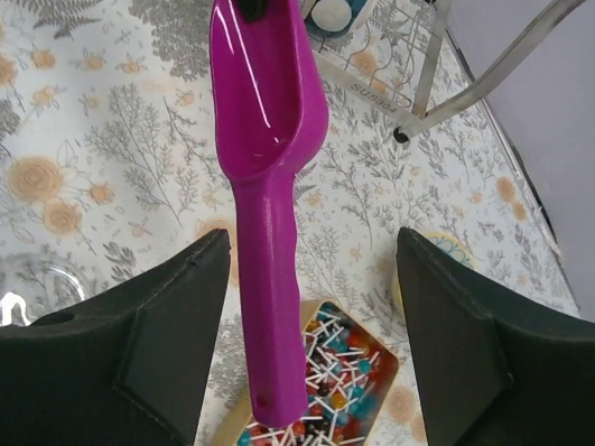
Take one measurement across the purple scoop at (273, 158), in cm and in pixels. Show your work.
Physical span ≈ 19.2 cm
Edges: (263, 16), (294, 420)
Span in pixels = √((294 − 263)² + (420 − 16)²) = 405 px
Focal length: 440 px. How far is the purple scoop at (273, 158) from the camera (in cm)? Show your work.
Depth = focal length × physical span / span in pixels = 440 × 19.2 / 405 = 20.9 cm
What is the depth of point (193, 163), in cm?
45.5
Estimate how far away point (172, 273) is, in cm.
10.1
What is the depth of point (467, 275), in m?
0.10
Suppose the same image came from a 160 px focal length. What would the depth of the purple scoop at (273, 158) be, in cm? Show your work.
Depth = focal length × physical span / span in pixels = 160 × 19.2 / 405 = 7.6 cm
